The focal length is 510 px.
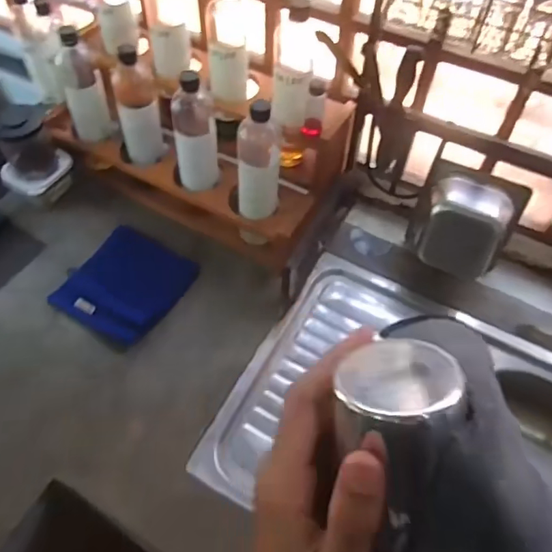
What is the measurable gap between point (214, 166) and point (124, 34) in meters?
0.303

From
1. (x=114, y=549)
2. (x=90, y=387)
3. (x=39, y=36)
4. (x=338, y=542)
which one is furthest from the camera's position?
(x=39, y=36)

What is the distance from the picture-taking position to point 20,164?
914 mm

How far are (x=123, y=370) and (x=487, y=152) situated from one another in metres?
0.641

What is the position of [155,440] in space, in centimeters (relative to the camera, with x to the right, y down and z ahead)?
(-18.2, 24.7, 79.8)

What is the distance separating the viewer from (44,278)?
887mm

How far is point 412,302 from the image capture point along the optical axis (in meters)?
0.928

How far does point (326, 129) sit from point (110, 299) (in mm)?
447

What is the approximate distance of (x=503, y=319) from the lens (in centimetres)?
85.8

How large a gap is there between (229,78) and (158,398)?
520mm

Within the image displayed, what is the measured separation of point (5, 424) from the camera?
75.8 centimetres

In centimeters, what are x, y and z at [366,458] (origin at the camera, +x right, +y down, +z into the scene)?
(3.8, 7.5, 22.2)

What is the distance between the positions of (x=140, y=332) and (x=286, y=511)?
0.597 metres

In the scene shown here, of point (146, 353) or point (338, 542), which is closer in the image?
point (338, 542)

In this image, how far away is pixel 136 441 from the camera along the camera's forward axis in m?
0.781

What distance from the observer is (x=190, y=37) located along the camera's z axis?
34.36 inches

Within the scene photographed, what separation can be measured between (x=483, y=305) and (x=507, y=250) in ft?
0.361

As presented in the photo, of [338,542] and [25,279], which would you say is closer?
[338,542]

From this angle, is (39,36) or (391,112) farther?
(39,36)

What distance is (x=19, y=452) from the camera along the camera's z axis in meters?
0.754

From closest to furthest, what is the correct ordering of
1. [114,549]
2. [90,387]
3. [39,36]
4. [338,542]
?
[338,542] → [90,387] → [114,549] → [39,36]

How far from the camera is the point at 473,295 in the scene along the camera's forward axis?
881mm

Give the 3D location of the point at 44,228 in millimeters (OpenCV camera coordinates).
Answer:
(-434, -91, 949)
